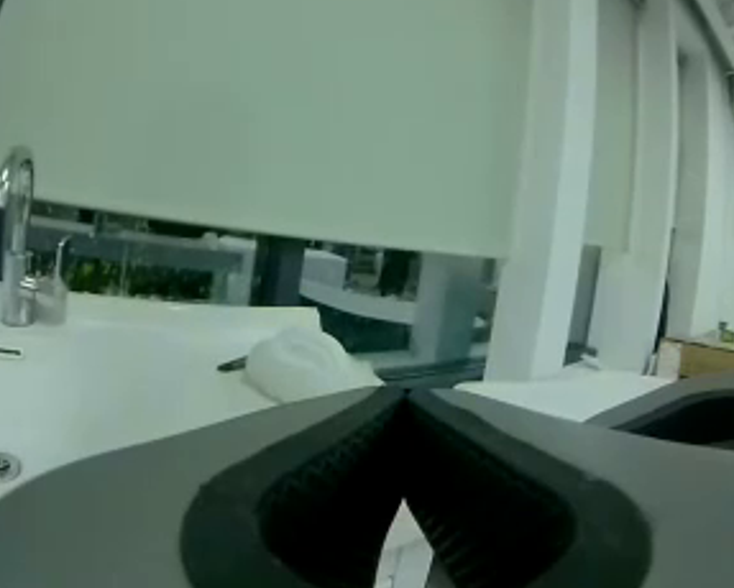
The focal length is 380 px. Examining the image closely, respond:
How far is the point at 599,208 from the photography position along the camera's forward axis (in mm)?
1688

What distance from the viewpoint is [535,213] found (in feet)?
4.162

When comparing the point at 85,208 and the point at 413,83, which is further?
the point at 413,83

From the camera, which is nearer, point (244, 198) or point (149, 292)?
point (244, 198)

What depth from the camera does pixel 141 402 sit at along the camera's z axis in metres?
0.472

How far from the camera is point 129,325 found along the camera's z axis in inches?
23.66

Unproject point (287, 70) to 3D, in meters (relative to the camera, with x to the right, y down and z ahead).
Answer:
(-0.199, -0.522, 0.806)

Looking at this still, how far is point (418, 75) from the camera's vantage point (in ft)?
3.227

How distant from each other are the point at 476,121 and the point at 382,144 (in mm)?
387

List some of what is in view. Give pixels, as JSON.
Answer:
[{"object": "chrome faucet", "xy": [19, 233]}]

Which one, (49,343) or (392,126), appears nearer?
(49,343)

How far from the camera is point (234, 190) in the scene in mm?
835

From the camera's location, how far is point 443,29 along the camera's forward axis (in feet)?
3.230

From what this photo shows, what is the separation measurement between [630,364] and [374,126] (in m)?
2.022

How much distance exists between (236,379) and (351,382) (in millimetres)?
172

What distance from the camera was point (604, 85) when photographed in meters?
1.543

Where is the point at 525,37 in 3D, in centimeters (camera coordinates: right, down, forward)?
(60.3, -95.4, 117.0)

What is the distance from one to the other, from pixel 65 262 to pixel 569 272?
4.678ft
